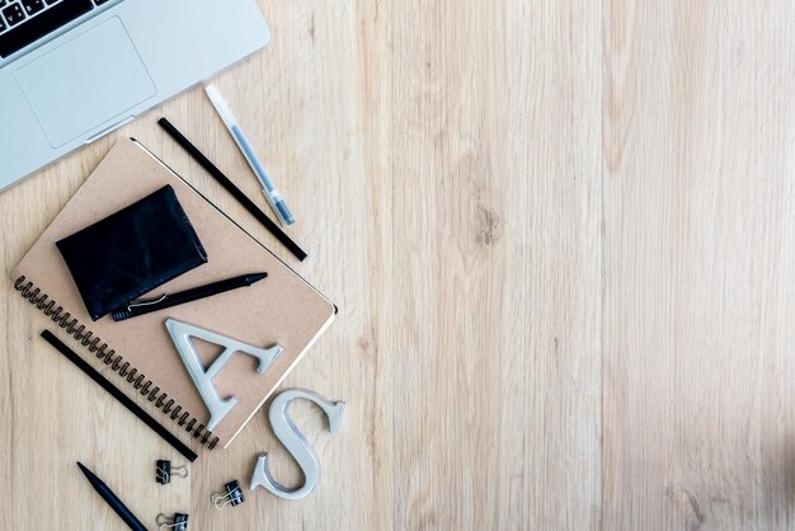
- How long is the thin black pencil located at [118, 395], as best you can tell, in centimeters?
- around 17.9 centimeters
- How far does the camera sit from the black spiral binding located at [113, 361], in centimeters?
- around 103.5 centimeters
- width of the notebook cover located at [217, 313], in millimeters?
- around 177 millimeters
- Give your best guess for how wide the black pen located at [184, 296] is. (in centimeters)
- around 1.0 centimeters
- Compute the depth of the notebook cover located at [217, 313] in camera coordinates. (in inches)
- around 40.5 inches
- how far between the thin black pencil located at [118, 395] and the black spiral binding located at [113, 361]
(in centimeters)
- around 3.2 centimeters
